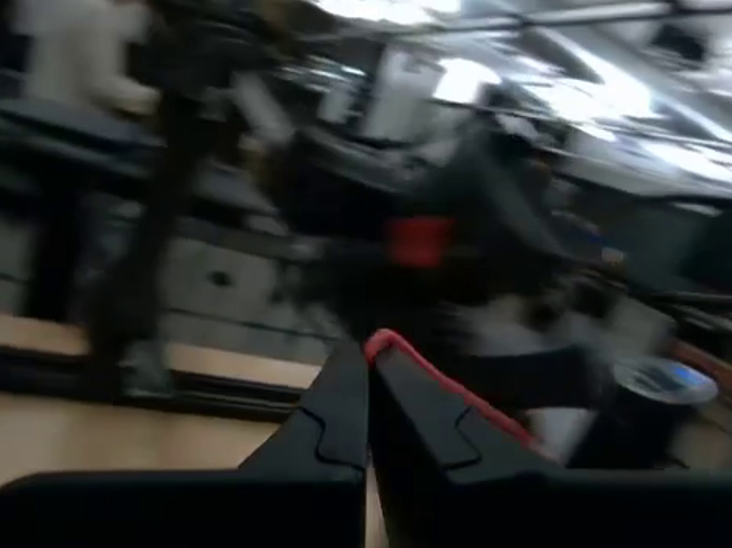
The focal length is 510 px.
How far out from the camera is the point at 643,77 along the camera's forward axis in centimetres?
473.4

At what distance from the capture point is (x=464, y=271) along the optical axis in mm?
235

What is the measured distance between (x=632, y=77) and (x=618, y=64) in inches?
6.72

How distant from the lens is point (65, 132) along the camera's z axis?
89.8cm

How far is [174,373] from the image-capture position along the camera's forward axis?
697mm

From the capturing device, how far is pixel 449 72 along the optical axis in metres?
4.948

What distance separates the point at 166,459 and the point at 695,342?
268.4 centimetres

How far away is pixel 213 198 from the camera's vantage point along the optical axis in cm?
99.4

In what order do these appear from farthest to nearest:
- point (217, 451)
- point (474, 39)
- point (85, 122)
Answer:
point (474, 39) > point (85, 122) > point (217, 451)

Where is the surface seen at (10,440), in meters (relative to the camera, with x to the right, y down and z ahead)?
(-0.368, 0.173, 0.489)

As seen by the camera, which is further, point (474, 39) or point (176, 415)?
point (474, 39)

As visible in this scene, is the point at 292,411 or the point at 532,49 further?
the point at 532,49

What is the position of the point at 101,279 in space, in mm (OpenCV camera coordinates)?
(-298, 6, 546)

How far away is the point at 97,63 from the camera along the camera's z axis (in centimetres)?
193.8

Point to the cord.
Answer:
(383, 338)

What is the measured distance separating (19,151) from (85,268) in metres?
0.237

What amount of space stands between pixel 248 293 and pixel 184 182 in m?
2.643

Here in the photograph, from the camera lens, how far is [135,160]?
93.7 cm
